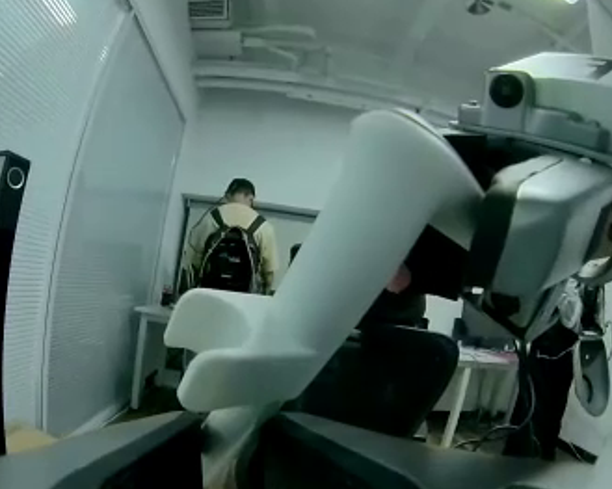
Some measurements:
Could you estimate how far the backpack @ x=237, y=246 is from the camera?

1.49 meters.

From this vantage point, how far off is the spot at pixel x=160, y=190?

1.95 meters.

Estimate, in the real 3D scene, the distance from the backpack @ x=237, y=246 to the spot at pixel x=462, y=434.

2.58 meters.

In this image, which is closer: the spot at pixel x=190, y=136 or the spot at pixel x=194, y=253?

The spot at pixel x=194, y=253.

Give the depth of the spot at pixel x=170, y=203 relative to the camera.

2.15 meters.

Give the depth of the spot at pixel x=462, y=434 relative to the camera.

2.17 meters.

